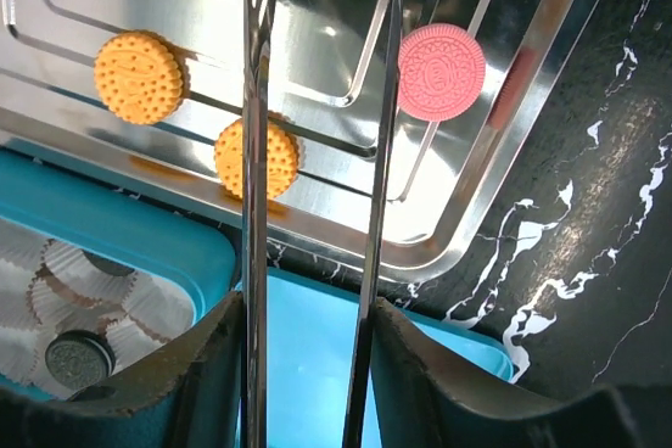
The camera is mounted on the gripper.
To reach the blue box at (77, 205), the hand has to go left.
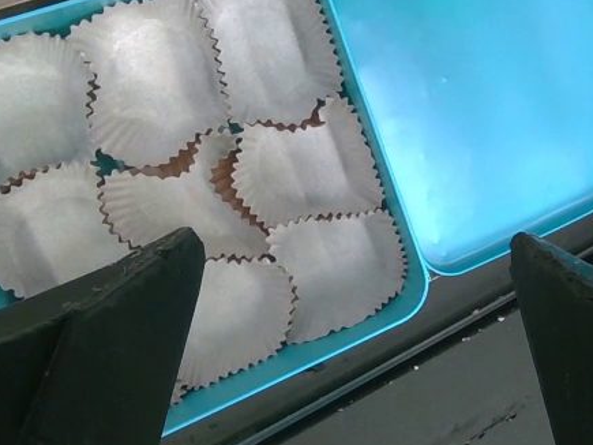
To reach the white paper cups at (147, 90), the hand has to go left.
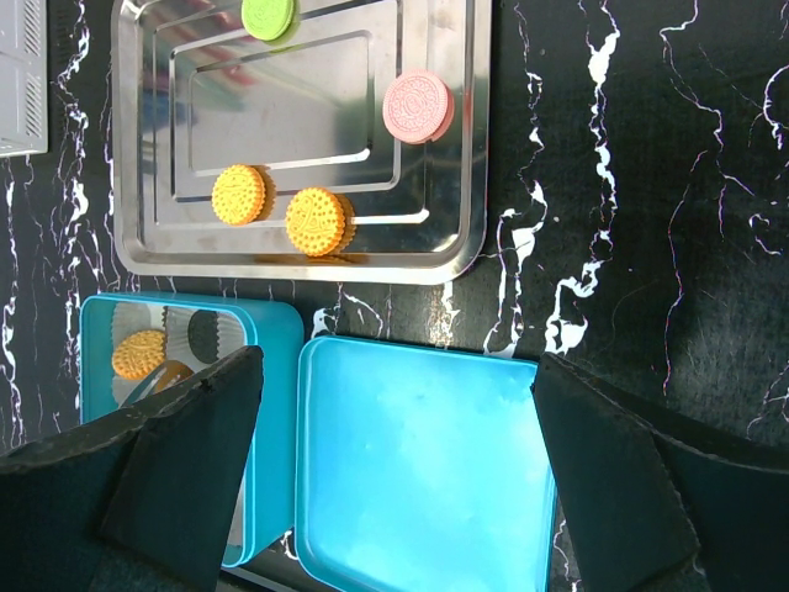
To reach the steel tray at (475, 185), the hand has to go right.
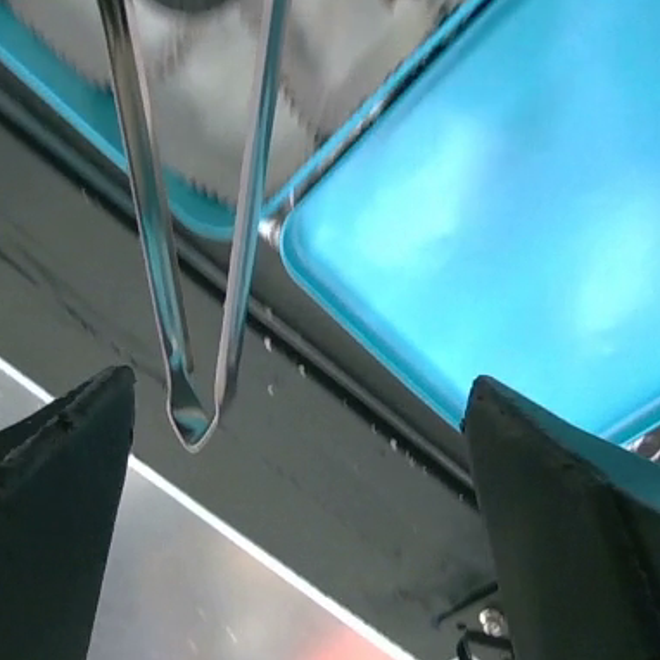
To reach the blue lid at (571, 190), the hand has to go right.
